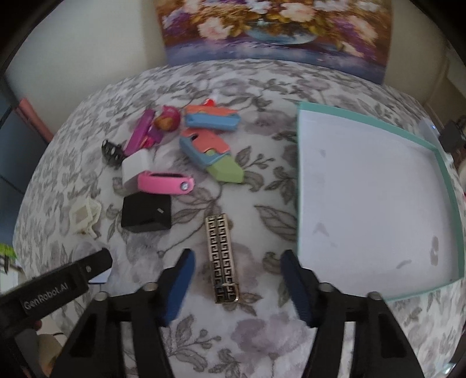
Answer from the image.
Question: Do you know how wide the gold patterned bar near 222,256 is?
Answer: 2 centimeters.

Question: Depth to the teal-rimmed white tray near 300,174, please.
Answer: 15 centimeters.

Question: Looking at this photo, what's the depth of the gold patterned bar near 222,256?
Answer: 15 centimeters.

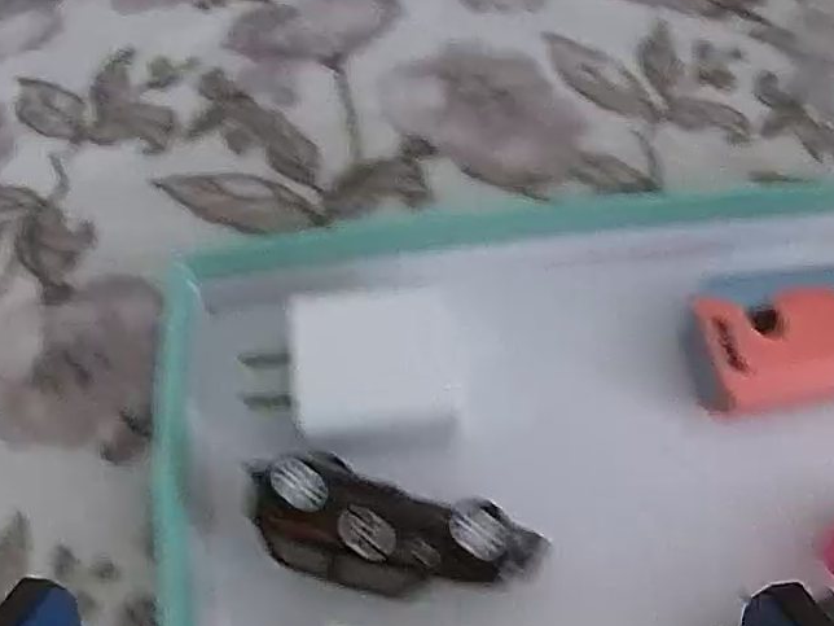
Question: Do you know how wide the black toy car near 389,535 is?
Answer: 3 centimeters.

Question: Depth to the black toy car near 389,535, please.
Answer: 18 centimeters.

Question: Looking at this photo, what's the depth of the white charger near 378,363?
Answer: 20 centimeters.

